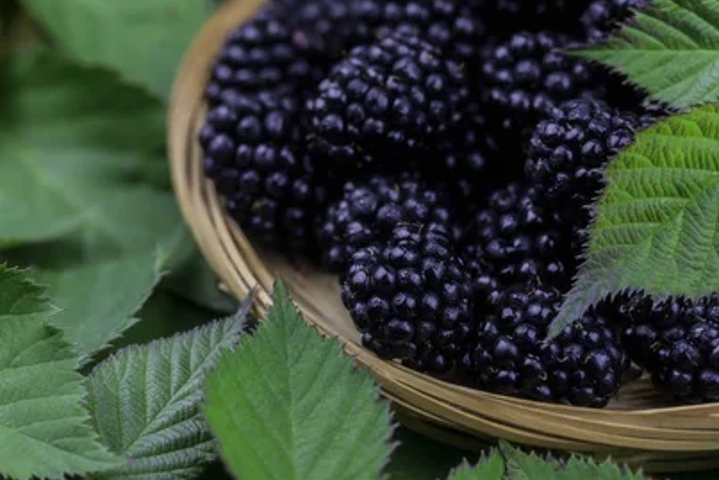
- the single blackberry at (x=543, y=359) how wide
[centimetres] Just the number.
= 2.2
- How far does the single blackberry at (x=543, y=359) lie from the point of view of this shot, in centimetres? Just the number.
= 25.4
